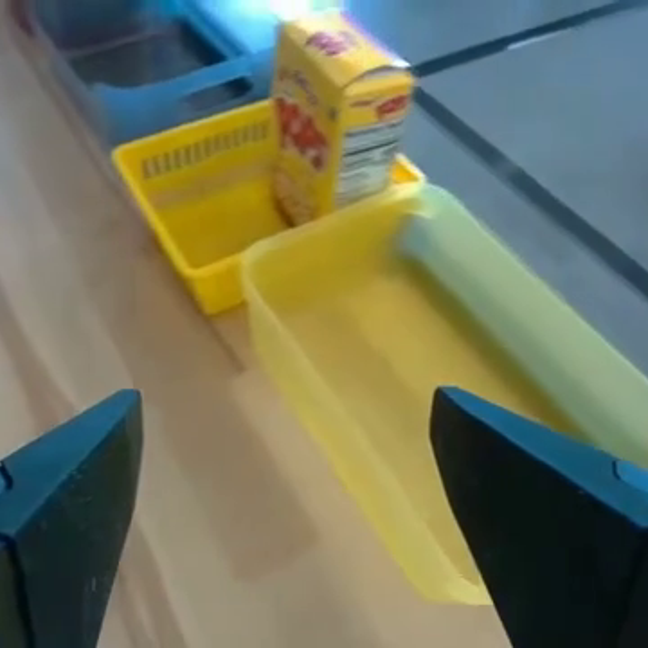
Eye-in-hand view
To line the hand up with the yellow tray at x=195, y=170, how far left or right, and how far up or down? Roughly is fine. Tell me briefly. Correction is 4 cm to the left and 1 cm up.
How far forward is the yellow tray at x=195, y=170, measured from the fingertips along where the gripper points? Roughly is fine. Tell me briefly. About 29 cm.
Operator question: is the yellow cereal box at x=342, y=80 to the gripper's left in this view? Nope
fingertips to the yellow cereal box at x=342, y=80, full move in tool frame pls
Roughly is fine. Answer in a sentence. Move 3 cm to the right, 6 cm up and 20 cm forward.
